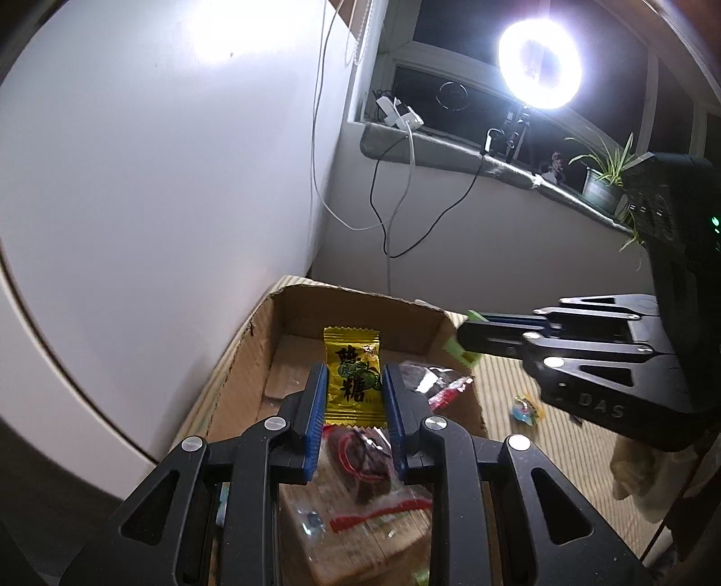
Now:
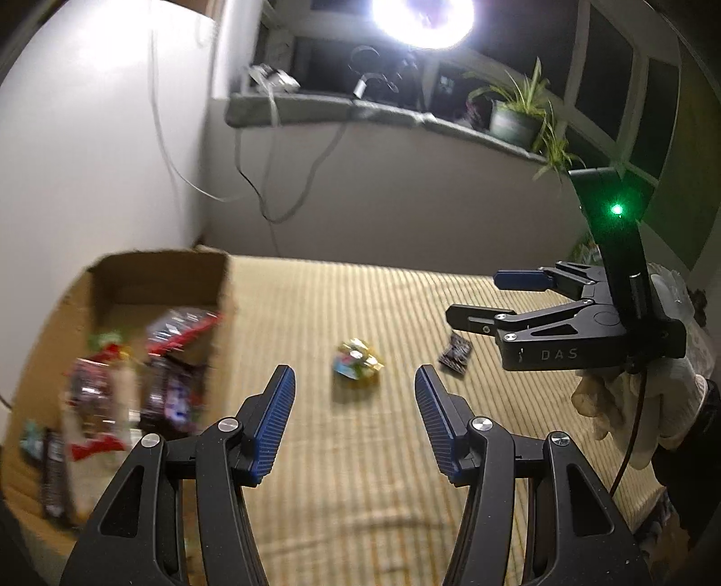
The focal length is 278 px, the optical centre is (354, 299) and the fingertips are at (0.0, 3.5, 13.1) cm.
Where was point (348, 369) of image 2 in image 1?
[526, 417]
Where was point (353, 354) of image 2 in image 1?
[527, 406]
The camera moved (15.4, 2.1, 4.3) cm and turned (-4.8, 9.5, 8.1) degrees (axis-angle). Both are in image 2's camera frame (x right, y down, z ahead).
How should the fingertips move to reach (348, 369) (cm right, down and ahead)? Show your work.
In image 1: (526, 417)
Lens distortion: too large to triangulate
Depth: about 21.4 cm
Right of the camera = (x - centre x) * depth / focal length = (348 - 354) * 21.4 / 278 = -0.5 cm
Down from the camera = (y - centre y) * depth / focal length = (369 - 299) * 21.4 / 278 = 5.4 cm
From the fingertips = (right, down, depth) - fingertips = (-0.5, 5.4, 21.4) - (0.0, 3.5, 13.1) = (-0.5, 1.9, 8.3) cm
Would the fingertips close on that exact spot? no
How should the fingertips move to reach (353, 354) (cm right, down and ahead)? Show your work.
In image 1: (527, 406)
Lens distortion: too large to triangulate
Depth: about 22.5 cm
Right of the camera = (x - centre x) * depth / focal length = (353 - 354) * 22.5 / 278 = -0.1 cm
Down from the camera = (y - centre y) * depth / focal length = (354 - 299) * 22.5 / 278 = 4.5 cm
From the fingertips = (right, down, depth) - fingertips = (-0.1, 4.5, 22.5) - (0.0, 3.5, 13.1) = (-0.1, 1.0, 9.4) cm
Would the fingertips close on that exact spot? no
